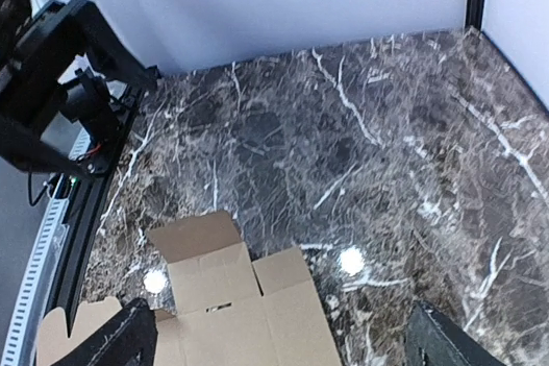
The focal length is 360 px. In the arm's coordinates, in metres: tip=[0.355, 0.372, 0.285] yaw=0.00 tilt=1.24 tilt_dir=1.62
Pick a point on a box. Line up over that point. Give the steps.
Box: at (247, 327)
Going straight down, the gripper lands: below the picture
Offset right in the picture ≈ -0.084 m
Offset up in the picture ≈ 0.075 m
Picture right, in the arm's axes = (cos(yaw), sin(yaw)) = (cos(0.00), sin(0.00)) = (1.000, 0.000)
Picture up, in the arm's axes = (-sin(yaw), cos(yaw)) = (0.000, 1.000)
Move = offset right × picture right + offset up × picture up = -0.084 × (1.000, 0.000) + 0.075 × (0.000, 1.000) = (-0.084, 0.075) m
Goal = tip + move = (0.355, 0.372) + (-0.084, 0.075) = (0.271, 0.447) m
Distance to move = √((-0.084)² + 0.075²) = 0.113 m
Lined up before the move (within 0.02 m)? 0.113 ≥ 0.02, so no
